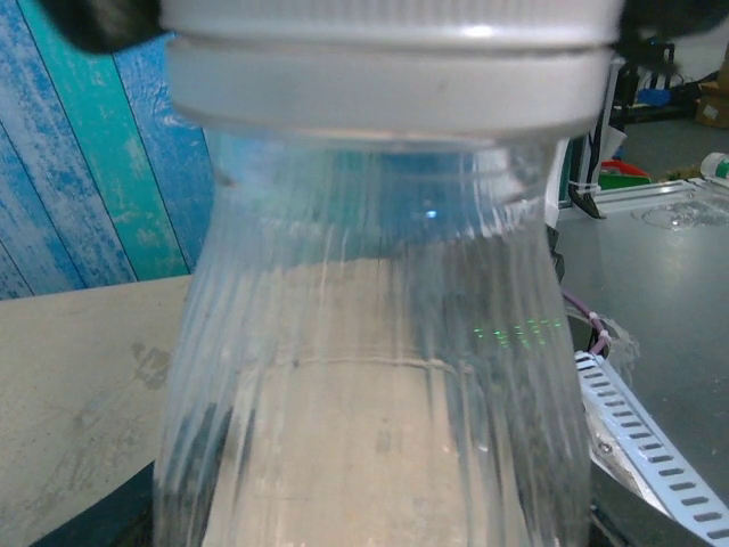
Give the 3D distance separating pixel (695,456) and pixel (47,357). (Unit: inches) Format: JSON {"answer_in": 24.8}
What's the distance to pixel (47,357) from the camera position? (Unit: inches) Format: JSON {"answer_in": 19.5}
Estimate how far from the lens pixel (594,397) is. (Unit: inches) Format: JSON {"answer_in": 15.1}
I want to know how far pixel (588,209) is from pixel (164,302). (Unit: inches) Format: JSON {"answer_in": 24.9}
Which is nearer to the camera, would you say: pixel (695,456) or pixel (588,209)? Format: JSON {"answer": "pixel (695,456)"}
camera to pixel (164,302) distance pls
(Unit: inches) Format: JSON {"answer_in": 22.6}
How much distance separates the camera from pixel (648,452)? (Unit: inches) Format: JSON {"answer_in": 13.2}
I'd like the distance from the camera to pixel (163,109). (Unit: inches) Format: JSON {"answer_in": 22.5}
